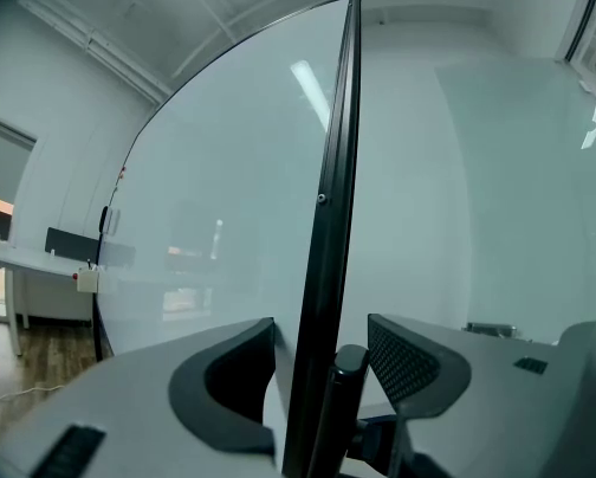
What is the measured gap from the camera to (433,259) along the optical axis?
479 millimetres

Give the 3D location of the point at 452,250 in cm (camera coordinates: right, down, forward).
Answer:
(49.5, 4.0, 45.2)

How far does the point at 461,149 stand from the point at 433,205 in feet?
0.887

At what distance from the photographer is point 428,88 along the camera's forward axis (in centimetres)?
54.2

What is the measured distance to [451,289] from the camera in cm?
43.6

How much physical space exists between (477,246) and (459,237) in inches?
2.73

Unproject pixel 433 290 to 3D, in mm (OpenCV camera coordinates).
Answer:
(427, 170, 464)

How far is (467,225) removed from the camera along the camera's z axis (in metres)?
0.434

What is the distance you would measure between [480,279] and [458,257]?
0.353 ft

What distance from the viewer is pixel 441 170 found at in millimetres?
496

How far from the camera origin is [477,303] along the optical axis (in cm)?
38.3

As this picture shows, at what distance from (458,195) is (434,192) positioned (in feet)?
0.283

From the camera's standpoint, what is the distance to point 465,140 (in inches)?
17.85

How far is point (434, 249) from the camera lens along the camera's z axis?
482mm

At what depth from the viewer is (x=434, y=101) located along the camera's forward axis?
1.726ft

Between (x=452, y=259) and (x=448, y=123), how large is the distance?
21.88 inches

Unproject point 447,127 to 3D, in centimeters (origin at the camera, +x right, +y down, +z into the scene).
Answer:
(59.0, -45.3, 49.3)
